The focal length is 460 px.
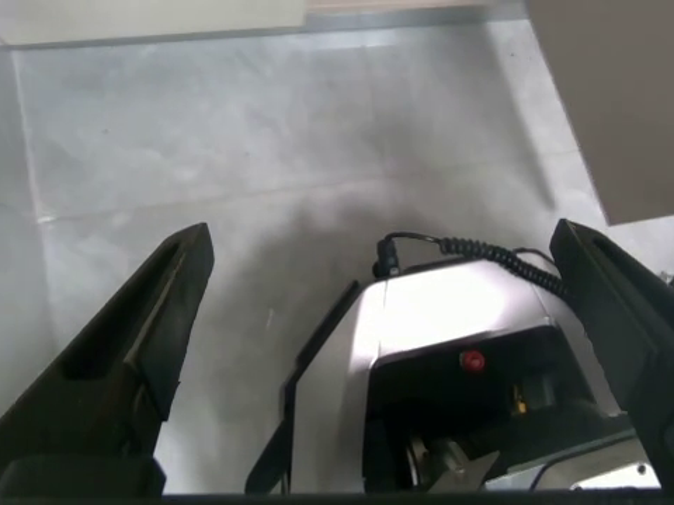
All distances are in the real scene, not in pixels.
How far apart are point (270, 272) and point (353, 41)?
16.64 inches

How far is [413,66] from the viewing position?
814 millimetres

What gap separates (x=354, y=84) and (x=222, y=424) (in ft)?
1.92

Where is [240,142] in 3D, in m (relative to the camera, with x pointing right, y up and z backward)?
(-0.150, 0.173, -0.731)

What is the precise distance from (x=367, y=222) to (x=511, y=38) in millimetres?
466

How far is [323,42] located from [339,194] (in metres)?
0.26

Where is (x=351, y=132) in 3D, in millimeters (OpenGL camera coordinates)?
(26, 201, -776)

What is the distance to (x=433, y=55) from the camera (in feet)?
2.71

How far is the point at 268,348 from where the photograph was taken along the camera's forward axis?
0.71 metres

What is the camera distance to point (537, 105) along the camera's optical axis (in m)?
0.85

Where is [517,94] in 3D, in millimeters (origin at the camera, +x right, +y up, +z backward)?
(338, 295, -849)

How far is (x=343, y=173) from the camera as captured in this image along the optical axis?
0.76 meters

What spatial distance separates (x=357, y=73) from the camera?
0.79 meters

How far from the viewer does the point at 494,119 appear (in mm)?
832

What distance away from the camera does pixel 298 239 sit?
0.74m

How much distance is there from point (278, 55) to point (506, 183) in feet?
1.48

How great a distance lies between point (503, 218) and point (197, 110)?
1.781ft

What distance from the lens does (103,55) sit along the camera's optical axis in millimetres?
702
